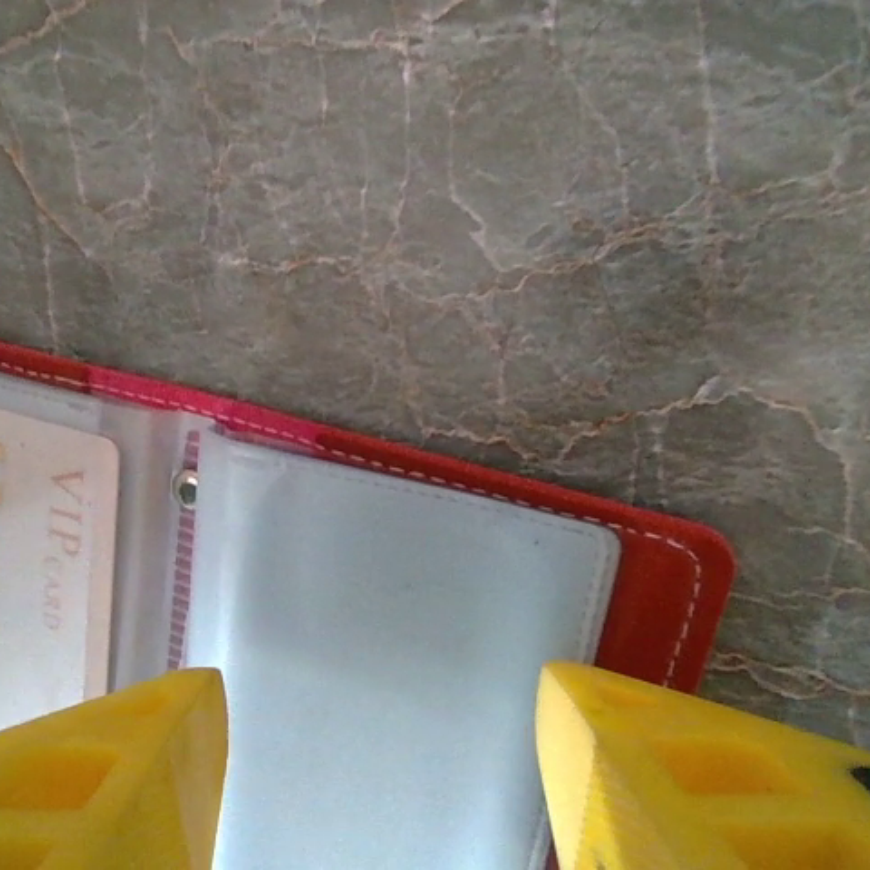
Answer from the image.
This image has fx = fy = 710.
Input: Judging by the picture, is the gripper right of the red card holder located at (676, 562) or left of it?
Output: Left
Input: down or up in the image to bring the gripper closer to the red card holder located at (676, 562)?
Output: Up
